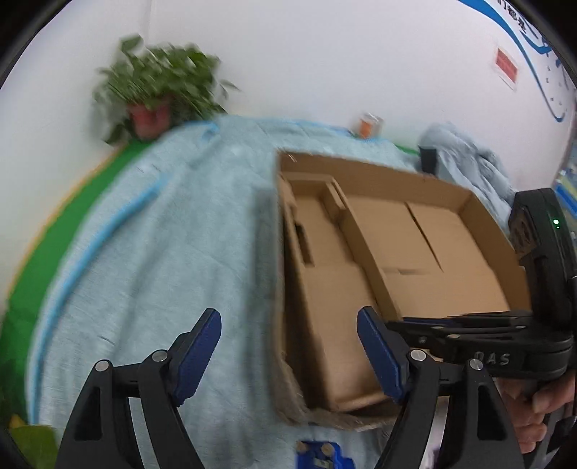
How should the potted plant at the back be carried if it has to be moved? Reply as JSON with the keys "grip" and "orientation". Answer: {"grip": "hold the pot, not the leaves", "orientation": "upright"}
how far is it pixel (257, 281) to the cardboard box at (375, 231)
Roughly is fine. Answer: 0.19 meters
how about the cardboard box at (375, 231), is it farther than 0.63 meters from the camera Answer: nope
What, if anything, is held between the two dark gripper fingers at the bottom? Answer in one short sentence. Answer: The gripper isn't holding anything.
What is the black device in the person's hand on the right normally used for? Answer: Taking photos or video
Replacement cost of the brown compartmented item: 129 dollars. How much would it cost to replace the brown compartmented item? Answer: 129 dollars
